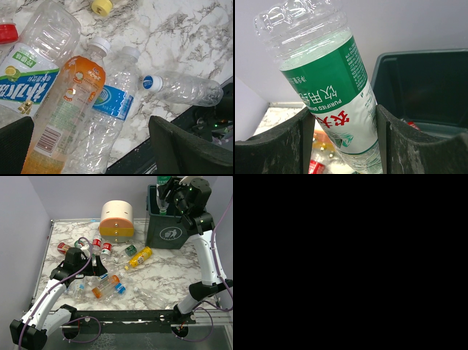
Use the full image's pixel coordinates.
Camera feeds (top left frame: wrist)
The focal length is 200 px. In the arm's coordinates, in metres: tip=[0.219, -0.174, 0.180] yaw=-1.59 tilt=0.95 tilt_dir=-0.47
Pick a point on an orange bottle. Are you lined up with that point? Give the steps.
Orange bottle: pixel (66, 121)
Spot straight below the gripper: (42, 105)
Offset right in the image ≈ 0.028 m
Offset up in the image ≈ -0.021 m
Image right, in the arm's axes = (cos(yaw), sin(yaw)) = (cos(-1.59), sin(-1.59)) = (-0.019, -1.000)
Image up, in the arm's axes = (-sin(yaw), cos(yaw)) = (1.000, -0.019)
Move = offset right · image right + offset up · image up = 0.028 · (-0.019, -1.000) + (-0.021) · (1.000, -0.019) = (-0.022, -0.028) m
New position = tip + move = (0.219, -0.174) + (-0.022, -0.028) = (0.197, -0.202) m
Length of the move = √((-0.022)² + (-0.028)²) = 0.036 m
Lined up (within 0.02 m)? 0.036 ≥ 0.02, so no
